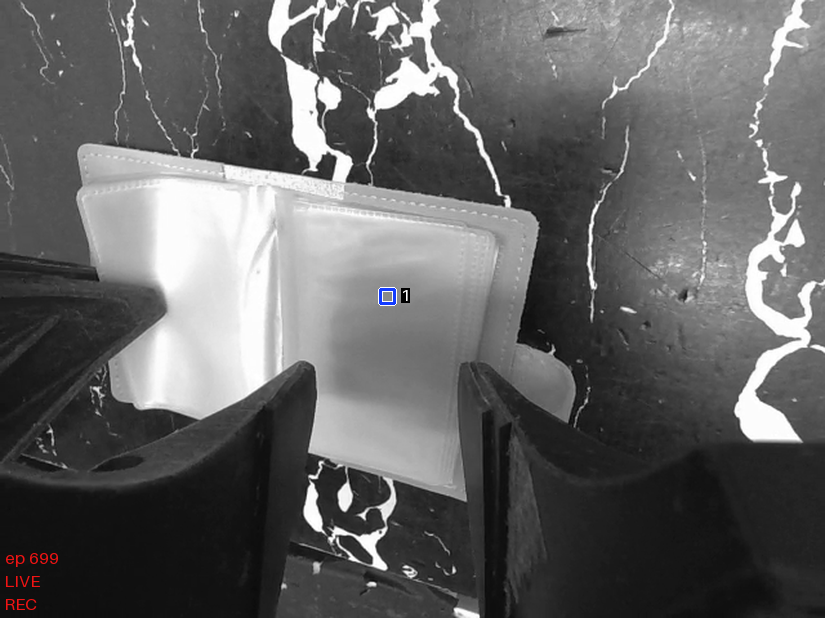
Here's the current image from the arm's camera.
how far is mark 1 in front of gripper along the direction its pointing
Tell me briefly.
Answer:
Mark 1: 2.2 centimeters.
